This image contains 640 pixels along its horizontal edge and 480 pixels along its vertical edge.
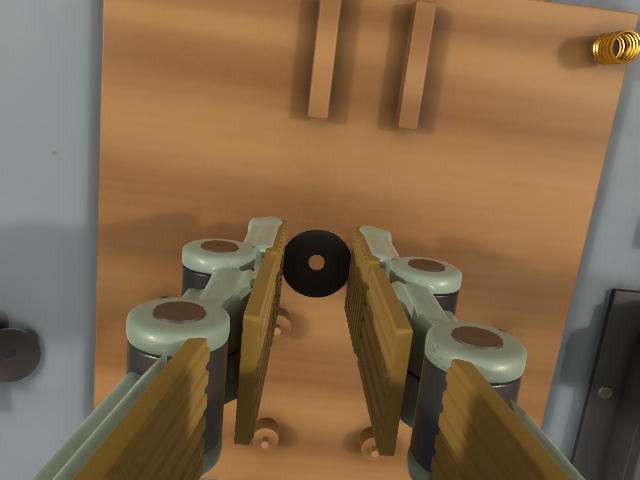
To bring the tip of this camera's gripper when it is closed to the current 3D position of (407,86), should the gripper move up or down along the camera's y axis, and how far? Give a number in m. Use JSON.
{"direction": "up", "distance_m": 0.075}

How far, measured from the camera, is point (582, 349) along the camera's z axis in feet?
0.935

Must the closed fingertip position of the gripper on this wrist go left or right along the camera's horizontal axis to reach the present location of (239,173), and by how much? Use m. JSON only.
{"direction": "left", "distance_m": 0.033}

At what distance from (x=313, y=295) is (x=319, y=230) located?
2.5 cm

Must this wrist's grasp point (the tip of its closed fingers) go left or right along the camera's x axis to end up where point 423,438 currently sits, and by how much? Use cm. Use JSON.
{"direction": "right", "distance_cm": 2.3}

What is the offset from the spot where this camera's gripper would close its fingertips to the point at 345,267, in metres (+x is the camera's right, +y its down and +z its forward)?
(0.010, -0.005, 0.021)

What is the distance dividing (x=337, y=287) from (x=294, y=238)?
24 millimetres

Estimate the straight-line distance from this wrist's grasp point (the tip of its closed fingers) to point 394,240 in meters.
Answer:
0.070

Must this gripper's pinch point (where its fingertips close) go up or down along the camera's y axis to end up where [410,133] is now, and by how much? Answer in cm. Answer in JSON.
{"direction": "up", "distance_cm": 5.9}

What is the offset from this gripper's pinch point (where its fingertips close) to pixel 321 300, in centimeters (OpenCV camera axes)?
(0.2, 1.1, 6.6)

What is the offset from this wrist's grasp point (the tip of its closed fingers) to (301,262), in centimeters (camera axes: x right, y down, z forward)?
(-0.6, -0.7, 2.1)

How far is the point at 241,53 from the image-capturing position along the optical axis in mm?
238

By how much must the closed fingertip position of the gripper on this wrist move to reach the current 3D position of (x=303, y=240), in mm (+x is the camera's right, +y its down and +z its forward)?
(-5, -15, 18)

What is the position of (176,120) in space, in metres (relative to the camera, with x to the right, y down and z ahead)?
(-0.058, -0.048, 0.244)

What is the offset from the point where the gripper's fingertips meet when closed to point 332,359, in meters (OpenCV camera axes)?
(0.007, 0.039, 0.074)

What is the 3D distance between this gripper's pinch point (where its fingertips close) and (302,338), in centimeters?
7.7

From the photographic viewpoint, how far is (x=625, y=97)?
0.255m

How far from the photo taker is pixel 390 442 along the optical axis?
138 millimetres

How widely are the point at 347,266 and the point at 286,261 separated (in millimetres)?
22

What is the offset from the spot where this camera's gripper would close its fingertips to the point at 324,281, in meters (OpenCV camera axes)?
(0.003, 0.000, 0.023)
